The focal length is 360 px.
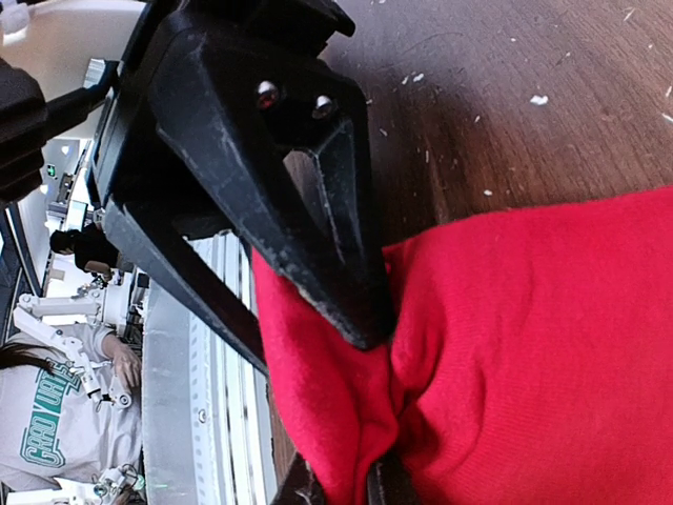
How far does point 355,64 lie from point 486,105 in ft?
0.250

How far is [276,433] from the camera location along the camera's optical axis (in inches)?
5.55

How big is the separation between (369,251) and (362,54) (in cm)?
9.6

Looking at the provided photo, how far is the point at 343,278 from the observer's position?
0.075 metres

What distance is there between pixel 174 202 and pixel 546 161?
0.103 m

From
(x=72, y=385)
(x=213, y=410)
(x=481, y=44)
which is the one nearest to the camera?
(x=481, y=44)

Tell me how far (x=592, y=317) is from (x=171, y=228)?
10.5cm

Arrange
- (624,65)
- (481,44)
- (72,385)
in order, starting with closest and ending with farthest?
(624,65), (481,44), (72,385)

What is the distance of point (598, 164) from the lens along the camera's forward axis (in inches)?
2.26

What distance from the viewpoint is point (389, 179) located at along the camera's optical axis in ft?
0.360

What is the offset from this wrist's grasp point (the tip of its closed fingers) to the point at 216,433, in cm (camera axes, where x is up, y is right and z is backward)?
(-6.3, -8.1, -10.7)

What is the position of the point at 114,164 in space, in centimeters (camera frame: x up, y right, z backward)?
(2.4, -6.5, -8.6)

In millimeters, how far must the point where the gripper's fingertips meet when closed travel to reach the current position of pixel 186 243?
73

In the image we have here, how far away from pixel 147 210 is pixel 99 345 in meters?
0.969

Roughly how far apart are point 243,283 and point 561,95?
0.174 metres

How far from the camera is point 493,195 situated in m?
0.078

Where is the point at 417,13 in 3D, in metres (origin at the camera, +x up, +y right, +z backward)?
(0.087, 0.028, -0.110)

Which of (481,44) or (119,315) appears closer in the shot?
(481,44)

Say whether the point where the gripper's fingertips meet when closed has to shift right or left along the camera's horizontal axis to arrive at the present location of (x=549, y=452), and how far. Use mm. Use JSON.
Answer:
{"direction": "right", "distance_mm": 36}

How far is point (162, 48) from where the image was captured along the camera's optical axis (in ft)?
0.199

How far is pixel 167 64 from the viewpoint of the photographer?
61mm

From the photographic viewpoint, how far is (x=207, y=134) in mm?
63

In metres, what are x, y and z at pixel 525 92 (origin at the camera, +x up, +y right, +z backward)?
(0.038, 0.045, -0.073)

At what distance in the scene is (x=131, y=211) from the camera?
0.297 ft

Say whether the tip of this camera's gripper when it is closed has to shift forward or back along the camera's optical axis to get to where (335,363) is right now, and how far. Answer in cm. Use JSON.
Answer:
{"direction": "back", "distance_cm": 2.1}

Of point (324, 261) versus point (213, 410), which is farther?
point (213, 410)
